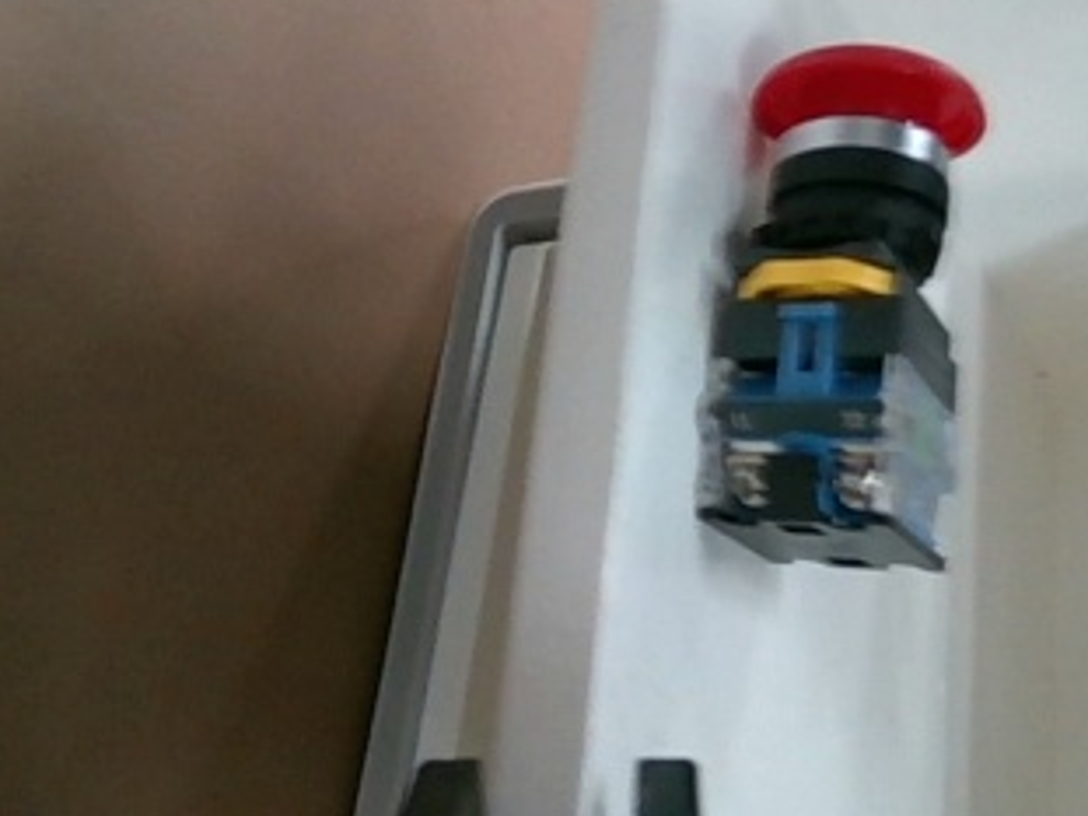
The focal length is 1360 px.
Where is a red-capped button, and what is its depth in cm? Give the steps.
Location: (851, 82)
Edges: (761, 87), (981, 104)
Size in the image = sqrt((981 - 761)**2 + (104 - 87)**2) = 221 px
Physical size ~ 3.6 cm
Distance = focal length * physical size / size in the image = 1360 * 3.6 / 221 = 22.2 cm
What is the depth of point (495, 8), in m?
0.436
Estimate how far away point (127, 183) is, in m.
0.295
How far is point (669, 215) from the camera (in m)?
0.203
